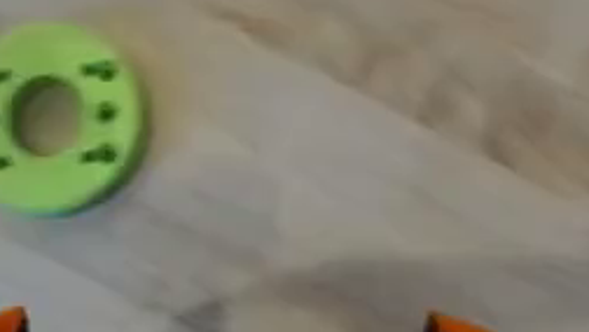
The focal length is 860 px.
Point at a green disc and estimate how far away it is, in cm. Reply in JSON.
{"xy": [45, 52], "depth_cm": 39.8}
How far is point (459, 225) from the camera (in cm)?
40.8
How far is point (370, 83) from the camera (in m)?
0.41
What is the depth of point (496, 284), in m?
0.41
